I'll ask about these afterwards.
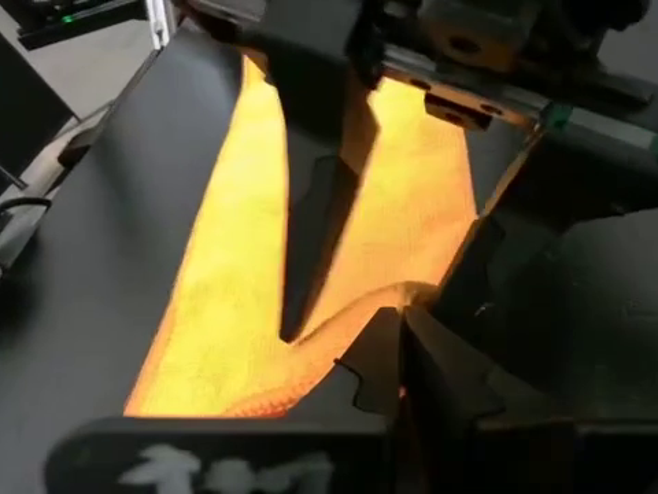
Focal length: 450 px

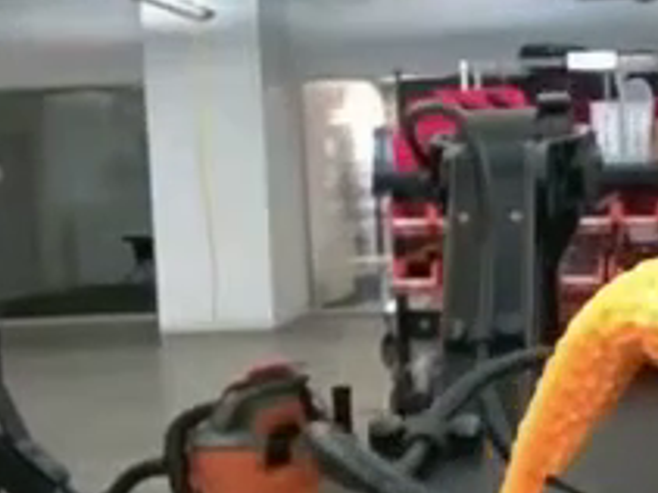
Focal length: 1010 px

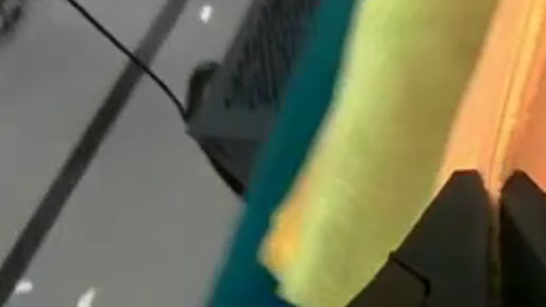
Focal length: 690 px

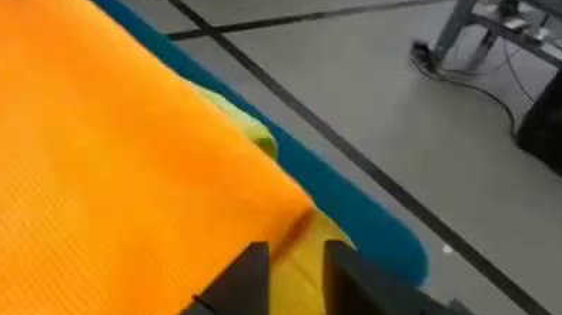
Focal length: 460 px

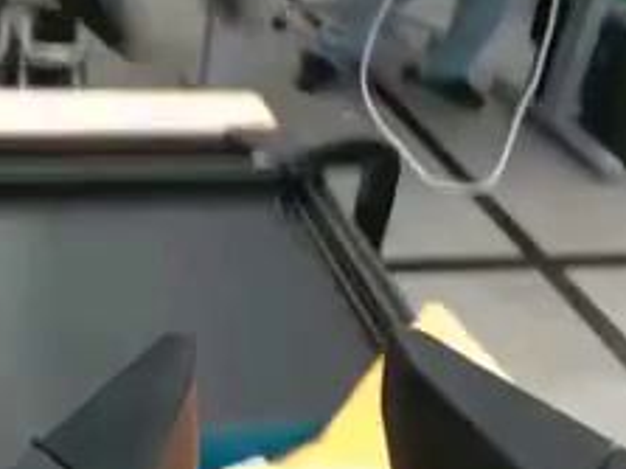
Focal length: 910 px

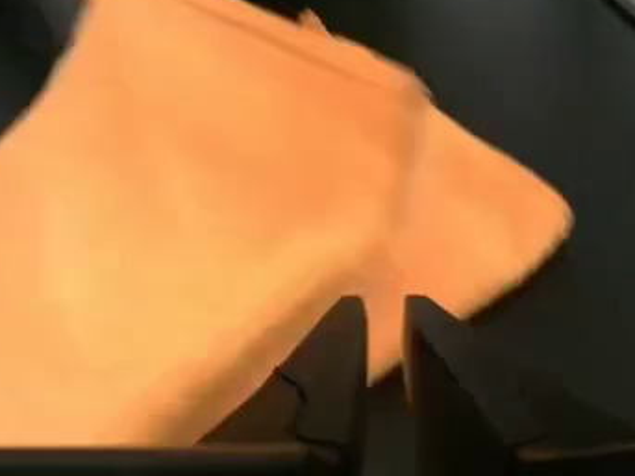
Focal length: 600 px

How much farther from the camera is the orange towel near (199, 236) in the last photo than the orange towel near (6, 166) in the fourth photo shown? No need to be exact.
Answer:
4 cm
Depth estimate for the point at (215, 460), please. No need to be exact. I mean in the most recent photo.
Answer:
approximately 4 cm
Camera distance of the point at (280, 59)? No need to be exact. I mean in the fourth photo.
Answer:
approximately 214 cm
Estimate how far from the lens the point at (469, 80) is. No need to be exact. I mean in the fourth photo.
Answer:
approximately 245 cm
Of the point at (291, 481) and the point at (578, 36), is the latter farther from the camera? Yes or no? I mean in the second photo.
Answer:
yes
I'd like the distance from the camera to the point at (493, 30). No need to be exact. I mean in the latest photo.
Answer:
approximately 26 cm
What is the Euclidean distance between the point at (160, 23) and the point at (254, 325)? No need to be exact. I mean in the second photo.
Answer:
approximately 163 cm
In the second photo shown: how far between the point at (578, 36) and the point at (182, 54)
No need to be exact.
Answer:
approximately 204 cm
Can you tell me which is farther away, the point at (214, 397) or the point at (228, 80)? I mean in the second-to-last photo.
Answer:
the point at (228, 80)
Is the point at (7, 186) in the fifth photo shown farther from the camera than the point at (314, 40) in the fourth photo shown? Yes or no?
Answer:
no
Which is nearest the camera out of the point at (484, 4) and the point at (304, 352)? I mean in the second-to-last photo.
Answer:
the point at (304, 352)
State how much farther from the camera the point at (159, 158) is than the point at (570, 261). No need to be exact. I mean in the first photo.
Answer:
approximately 16 cm
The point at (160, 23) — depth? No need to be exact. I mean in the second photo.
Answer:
approximately 551 cm
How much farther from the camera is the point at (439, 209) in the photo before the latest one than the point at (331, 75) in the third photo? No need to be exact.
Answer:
216 cm
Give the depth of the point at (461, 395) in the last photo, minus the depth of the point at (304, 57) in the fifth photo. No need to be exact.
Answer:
-280 cm
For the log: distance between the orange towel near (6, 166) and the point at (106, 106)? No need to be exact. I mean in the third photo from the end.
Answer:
approximately 4 cm
